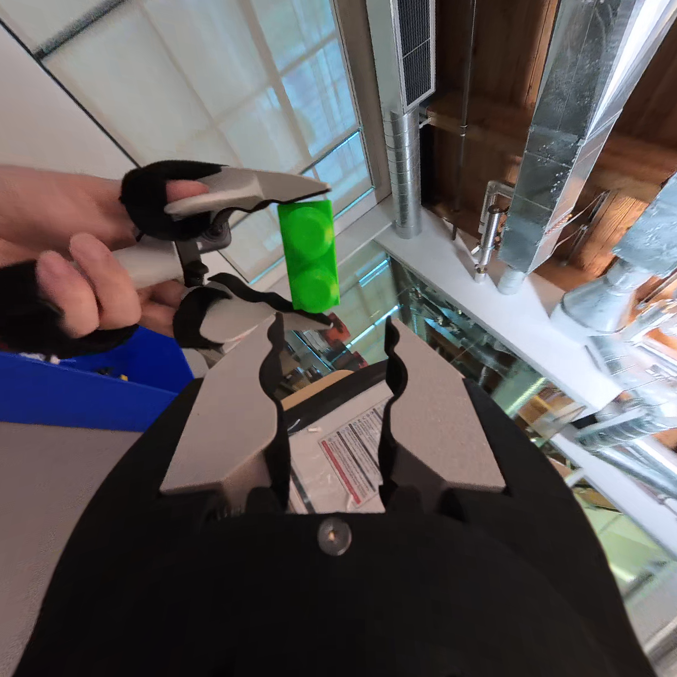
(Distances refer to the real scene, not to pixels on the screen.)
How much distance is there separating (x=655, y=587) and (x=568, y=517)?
178.36 inches

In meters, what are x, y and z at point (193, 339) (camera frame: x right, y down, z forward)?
(-0.092, 0.000, 0.179)

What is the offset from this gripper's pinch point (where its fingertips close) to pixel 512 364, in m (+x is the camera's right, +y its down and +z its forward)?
(2.483, 0.378, 3.898)

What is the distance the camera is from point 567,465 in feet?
11.455

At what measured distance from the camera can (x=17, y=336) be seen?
13.0 centimetres

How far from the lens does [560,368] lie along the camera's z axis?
2.483 metres

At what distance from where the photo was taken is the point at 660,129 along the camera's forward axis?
5.707 ft

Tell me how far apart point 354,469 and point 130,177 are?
1.566ft

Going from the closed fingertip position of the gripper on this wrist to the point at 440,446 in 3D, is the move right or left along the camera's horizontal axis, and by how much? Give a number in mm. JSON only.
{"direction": "right", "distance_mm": 27}

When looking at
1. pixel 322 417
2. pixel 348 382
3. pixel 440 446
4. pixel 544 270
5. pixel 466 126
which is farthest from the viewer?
pixel 544 270

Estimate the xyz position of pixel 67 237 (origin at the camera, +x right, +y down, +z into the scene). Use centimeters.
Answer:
(-14.2, -5.3, 14.9)

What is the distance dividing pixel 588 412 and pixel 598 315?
0.837 meters

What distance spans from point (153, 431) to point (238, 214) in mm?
3359

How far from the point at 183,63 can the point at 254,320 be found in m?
2.895

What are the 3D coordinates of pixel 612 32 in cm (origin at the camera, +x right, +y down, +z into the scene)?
(110.3, -123.2, 114.3)

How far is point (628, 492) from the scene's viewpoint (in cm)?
295.7

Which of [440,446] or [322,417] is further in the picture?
[322,417]

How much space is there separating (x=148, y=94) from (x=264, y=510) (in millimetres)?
2988

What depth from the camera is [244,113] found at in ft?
7.999

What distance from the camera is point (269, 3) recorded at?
2086 mm

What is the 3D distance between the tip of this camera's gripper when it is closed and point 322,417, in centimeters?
42.6

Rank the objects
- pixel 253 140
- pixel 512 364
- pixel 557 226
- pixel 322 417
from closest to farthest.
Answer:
pixel 322 417, pixel 557 226, pixel 253 140, pixel 512 364

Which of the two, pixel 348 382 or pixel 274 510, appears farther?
pixel 348 382

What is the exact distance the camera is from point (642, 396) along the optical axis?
2100mm

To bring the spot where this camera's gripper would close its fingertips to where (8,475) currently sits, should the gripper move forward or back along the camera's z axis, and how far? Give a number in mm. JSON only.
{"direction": "forward", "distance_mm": 130}

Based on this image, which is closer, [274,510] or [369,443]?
[274,510]

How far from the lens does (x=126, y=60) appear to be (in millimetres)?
1882
